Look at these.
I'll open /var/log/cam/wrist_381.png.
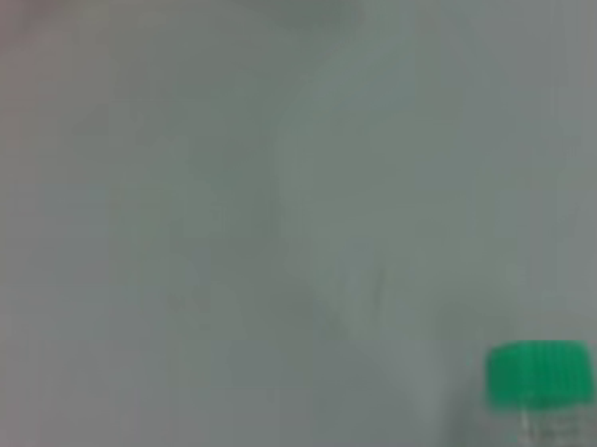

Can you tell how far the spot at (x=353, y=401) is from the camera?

It's about 0.218 m away.

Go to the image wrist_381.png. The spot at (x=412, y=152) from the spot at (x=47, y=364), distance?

Best guess: 0.102 m.

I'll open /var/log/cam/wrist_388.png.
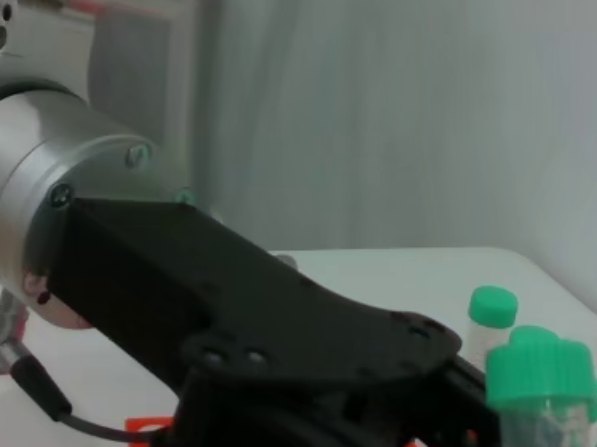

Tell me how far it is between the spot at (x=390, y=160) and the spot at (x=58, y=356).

Just about 0.511 m.

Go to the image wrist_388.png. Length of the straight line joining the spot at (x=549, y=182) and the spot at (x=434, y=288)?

Roughly 0.134 m in a straight line.

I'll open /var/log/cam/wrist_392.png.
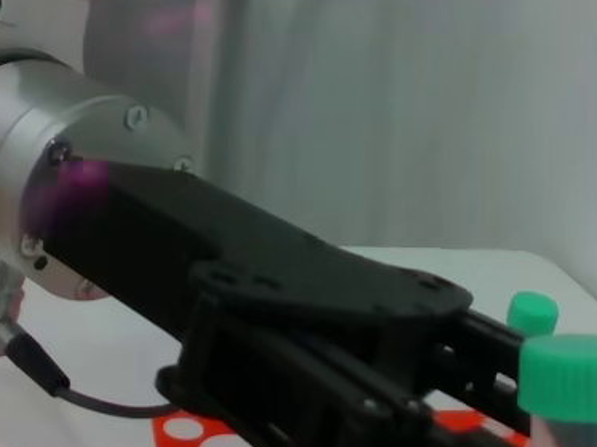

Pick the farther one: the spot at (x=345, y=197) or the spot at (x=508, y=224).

It's the spot at (x=345, y=197).

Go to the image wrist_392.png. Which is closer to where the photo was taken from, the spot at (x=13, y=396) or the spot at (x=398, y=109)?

The spot at (x=13, y=396).

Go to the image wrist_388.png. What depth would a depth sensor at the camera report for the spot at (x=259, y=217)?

1.355 m, roughly.

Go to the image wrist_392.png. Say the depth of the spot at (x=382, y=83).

Looks like 1.008 m.

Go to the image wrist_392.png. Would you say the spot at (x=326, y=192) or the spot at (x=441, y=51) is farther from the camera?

The spot at (x=326, y=192), by depth.

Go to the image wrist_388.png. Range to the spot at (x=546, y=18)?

Close to 0.735 m.

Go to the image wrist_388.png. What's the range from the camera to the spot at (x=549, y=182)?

0.738 m from the camera.

